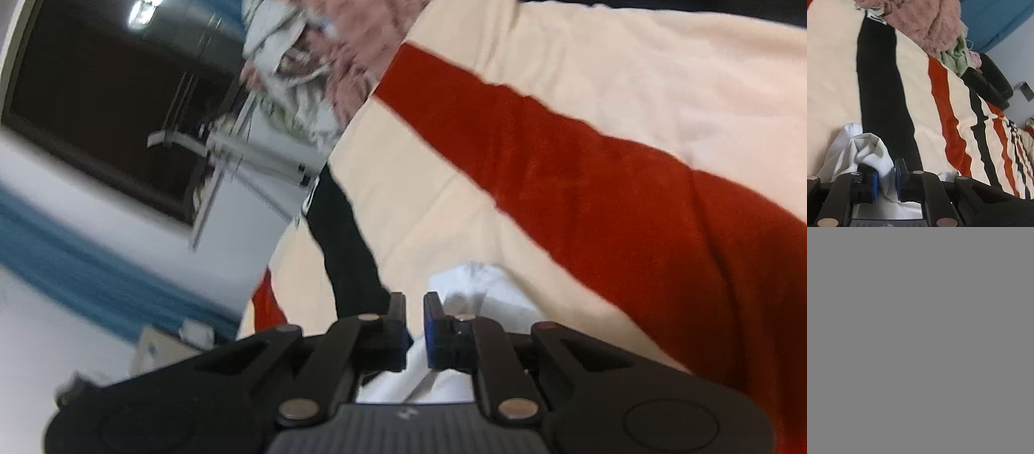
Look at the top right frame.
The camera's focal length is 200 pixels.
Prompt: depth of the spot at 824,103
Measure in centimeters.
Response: Depth: 20.8 cm.

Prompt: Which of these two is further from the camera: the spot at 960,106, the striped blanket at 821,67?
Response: The spot at 960,106 is further away.

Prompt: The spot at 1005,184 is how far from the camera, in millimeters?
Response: Somewhere near 585 mm.

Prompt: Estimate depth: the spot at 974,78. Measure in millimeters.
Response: The camera is 1327 mm from the spot at 974,78.

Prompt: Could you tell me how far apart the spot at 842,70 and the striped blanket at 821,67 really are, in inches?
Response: ~1.4 in

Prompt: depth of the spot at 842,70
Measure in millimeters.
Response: Roughly 269 mm from the viewpoint.

